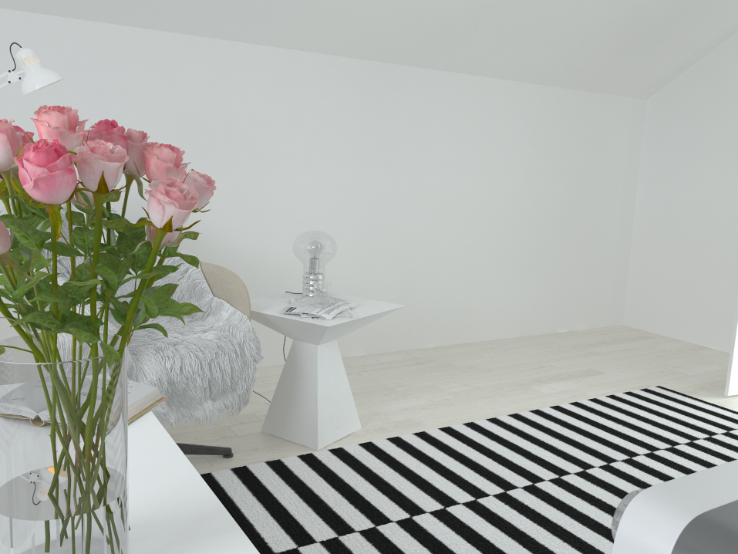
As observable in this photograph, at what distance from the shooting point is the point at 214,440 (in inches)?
103

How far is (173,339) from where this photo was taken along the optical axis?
2174 mm

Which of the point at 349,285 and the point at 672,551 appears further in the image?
the point at 349,285

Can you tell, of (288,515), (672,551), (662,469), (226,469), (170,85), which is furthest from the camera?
(170,85)

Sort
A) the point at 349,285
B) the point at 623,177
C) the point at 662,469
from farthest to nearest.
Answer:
1. the point at 623,177
2. the point at 349,285
3. the point at 662,469

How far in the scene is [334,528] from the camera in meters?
2.02

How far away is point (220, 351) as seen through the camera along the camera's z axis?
2240 millimetres

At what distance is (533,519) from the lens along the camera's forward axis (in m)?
2.12

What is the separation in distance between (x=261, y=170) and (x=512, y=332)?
2036mm

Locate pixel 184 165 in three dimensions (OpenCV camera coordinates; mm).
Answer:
(-246, -148, 912)

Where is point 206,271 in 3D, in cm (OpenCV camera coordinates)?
(-60, -2, 253)

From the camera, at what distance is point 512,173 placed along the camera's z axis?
4282 mm

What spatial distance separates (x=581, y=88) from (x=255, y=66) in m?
2.24

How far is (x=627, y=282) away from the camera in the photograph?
198 inches

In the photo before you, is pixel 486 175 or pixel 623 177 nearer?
pixel 486 175

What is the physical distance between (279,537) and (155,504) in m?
0.95

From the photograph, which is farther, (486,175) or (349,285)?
(486,175)

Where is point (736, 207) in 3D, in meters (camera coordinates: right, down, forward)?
(2.31, -0.44, 4.29)

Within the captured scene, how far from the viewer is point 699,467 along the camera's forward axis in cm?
258

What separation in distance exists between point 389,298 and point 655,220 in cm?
213

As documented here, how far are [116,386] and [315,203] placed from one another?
9.24ft

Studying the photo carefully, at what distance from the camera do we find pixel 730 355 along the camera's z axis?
3409 mm

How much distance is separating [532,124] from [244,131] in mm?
1913
